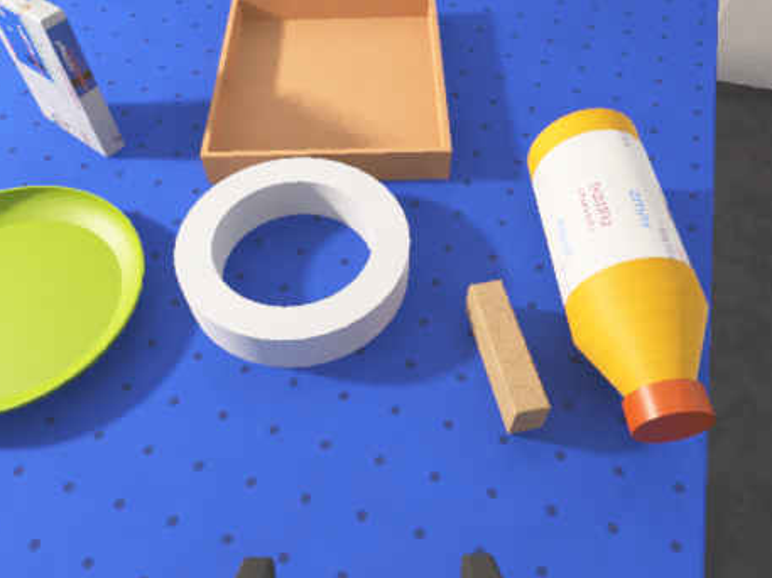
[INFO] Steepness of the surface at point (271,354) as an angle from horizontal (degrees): 90
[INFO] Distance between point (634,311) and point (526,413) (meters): 0.057
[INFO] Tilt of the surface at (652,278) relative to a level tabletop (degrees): 4
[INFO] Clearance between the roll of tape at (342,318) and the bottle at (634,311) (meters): 0.064
